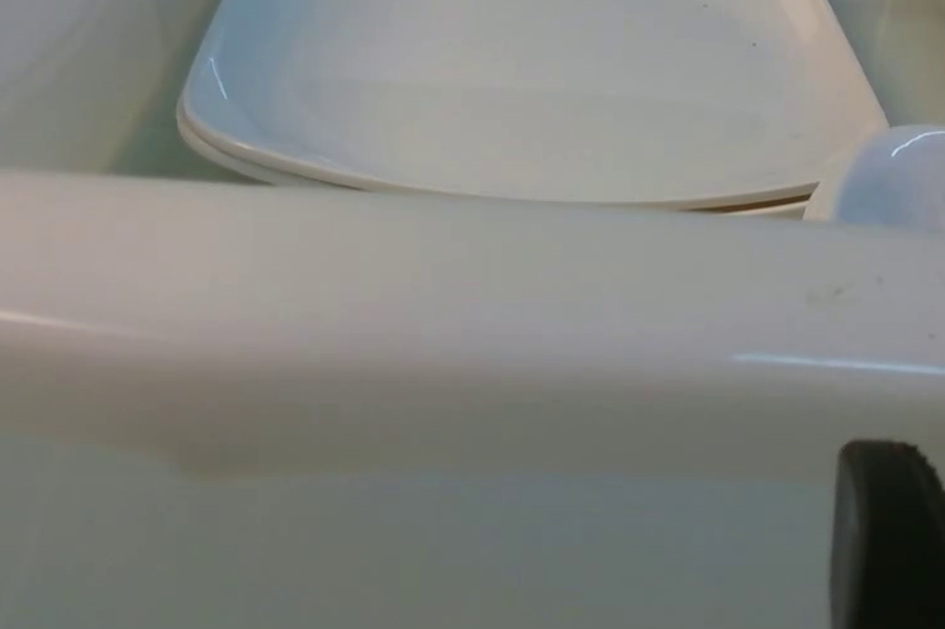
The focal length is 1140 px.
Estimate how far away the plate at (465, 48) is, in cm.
39.4
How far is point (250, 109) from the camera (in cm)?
36.6
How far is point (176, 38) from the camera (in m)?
0.444
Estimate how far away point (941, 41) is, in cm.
50.8
